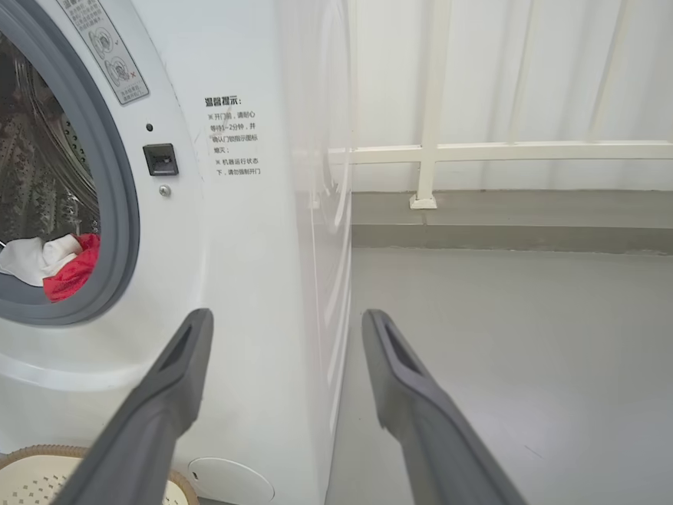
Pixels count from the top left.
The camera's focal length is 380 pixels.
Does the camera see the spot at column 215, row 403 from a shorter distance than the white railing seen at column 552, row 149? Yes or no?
yes
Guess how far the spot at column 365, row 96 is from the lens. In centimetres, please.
117.4 centimetres
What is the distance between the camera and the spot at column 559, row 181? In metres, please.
1.272 metres
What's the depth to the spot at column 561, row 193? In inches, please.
49.9 inches
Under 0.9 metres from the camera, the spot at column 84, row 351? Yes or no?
yes
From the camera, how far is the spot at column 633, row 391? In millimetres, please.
670 millimetres
